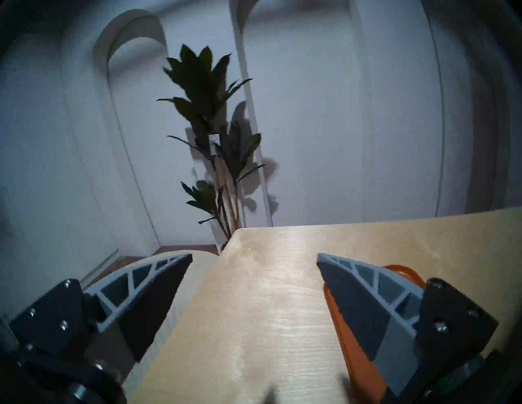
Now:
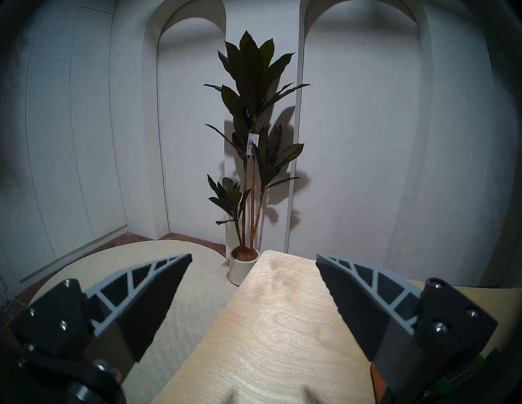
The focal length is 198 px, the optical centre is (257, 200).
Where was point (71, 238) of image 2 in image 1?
[69, 275]
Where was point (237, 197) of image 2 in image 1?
[213, 195]
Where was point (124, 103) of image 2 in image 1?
[87, 135]
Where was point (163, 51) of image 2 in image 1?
[113, 77]
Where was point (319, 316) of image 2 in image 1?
[281, 262]
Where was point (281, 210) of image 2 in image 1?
[257, 197]
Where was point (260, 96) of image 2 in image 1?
[212, 98]
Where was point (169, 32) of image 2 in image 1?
[115, 58]
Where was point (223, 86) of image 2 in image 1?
[175, 98]
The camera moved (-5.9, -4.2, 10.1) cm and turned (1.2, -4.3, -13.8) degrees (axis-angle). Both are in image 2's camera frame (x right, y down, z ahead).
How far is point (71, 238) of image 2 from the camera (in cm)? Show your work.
Same point in image 1: (69, 275)
Lens distortion: too large to triangulate
Estimated depth ≈ 152.9 cm
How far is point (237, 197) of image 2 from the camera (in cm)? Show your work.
Same point in image 1: (213, 195)
Lens distortion: small
Without the rotation = (213, 195) rotated by (-1.2, 4.3, 13.8) degrees = (230, 191)
Shift in x = 230 - 237 = -7 px, too small to triangulate
Estimated depth ≈ 113.4 cm
